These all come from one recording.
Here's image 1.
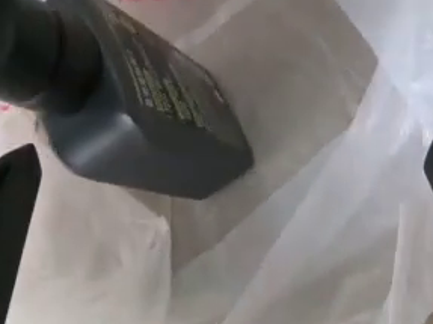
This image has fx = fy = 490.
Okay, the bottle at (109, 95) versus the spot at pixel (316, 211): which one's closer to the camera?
the bottle at (109, 95)
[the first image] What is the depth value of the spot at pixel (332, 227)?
18.2 centimeters
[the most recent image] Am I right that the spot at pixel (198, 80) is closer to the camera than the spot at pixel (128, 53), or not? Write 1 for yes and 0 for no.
0
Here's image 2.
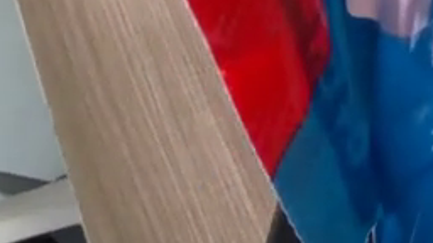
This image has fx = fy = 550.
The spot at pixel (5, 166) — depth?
120.1 centimeters
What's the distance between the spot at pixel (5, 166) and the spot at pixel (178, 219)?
98.5 centimeters
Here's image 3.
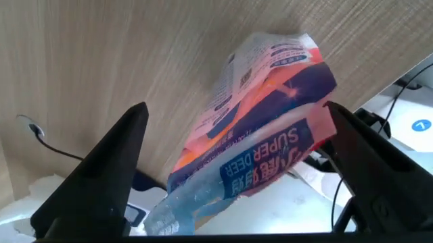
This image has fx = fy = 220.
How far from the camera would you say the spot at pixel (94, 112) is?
35.4 centimeters
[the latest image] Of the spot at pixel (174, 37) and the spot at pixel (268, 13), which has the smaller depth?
the spot at pixel (268, 13)
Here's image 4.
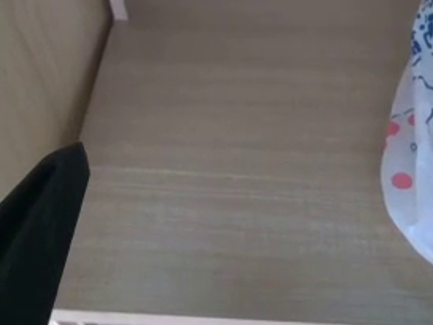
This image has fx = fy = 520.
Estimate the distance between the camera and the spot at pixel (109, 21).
58.3 centimeters
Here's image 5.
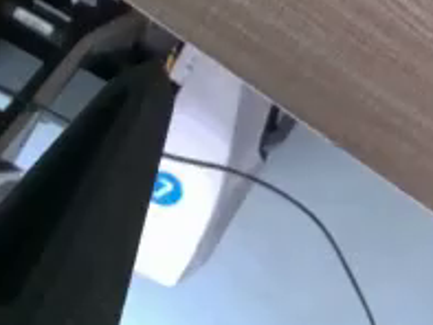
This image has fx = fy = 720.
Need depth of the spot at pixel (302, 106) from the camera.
29.7 centimeters
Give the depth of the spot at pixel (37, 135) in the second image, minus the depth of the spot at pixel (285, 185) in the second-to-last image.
76.0 centimeters
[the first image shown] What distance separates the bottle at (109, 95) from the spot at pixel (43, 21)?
2.8 centimeters
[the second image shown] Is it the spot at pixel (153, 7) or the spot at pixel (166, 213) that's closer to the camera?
the spot at pixel (166, 213)
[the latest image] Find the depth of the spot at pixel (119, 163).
11.2 centimeters
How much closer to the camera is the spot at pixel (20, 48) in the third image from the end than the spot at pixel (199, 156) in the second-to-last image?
14.8 centimeters
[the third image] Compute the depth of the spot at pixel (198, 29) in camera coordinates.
23.4 centimeters
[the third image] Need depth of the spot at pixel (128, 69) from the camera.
28.8 centimeters
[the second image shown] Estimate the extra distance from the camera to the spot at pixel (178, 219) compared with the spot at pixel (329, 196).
23.8 centimeters
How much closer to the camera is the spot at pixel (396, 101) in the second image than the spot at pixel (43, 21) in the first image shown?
7.8 centimeters
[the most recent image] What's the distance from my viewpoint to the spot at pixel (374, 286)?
127.9 centimeters
